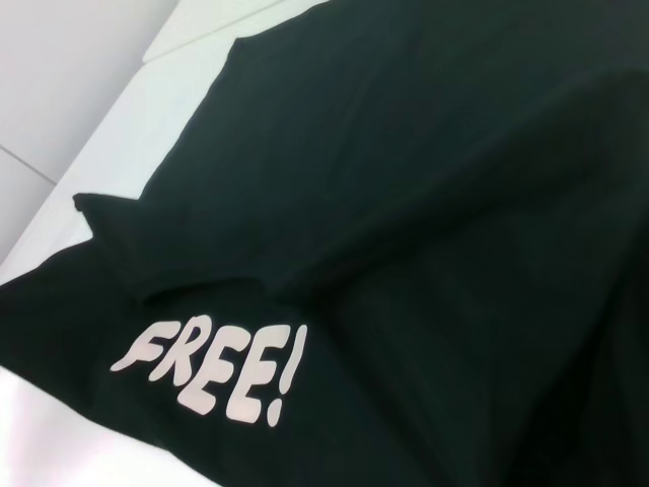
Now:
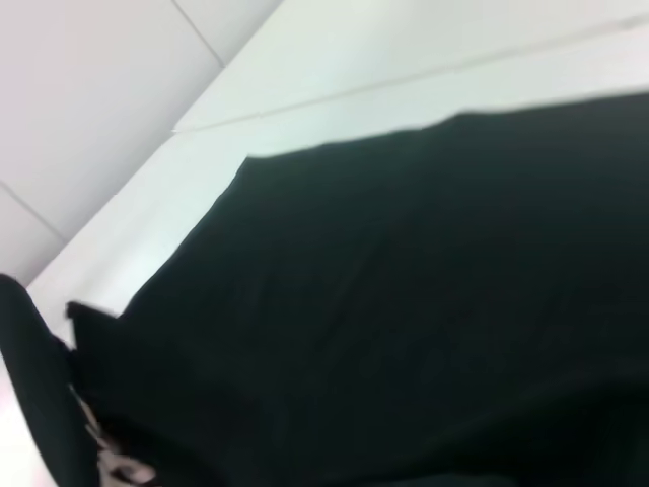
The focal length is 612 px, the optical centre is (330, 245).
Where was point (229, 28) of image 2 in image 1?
out of view
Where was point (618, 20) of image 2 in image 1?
out of view
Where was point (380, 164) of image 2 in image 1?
[353, 48]
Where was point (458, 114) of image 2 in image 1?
out of view
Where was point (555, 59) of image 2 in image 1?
out of view
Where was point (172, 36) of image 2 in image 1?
out of view
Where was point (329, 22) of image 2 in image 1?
out of view
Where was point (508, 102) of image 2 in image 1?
out of view
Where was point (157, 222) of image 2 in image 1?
[138, 148]
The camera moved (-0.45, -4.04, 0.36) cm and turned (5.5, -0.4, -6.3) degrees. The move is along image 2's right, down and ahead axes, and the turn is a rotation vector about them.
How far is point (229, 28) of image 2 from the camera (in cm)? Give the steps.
Match in image 1: out of view, so can't triangulate
Estimated depth ≈ 108.7 cm
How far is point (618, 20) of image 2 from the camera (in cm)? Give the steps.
Match in image 1: out of view, so can't triangulate
Estimated depth ≈ 44.9 cm
